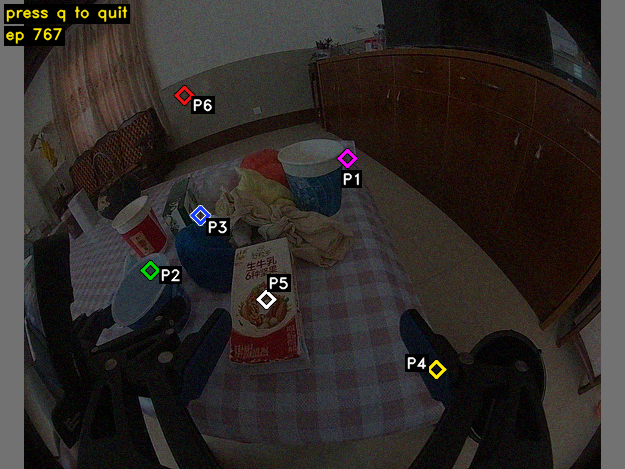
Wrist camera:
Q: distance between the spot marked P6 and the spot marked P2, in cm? 262.2
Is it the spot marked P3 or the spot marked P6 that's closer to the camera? spot marked P3
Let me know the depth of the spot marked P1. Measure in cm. 41.8
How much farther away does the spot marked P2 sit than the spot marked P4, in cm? 11.8
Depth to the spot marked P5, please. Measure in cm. 15.5
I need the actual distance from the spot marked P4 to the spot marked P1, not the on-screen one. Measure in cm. 41.8
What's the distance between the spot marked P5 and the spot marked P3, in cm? 24.0
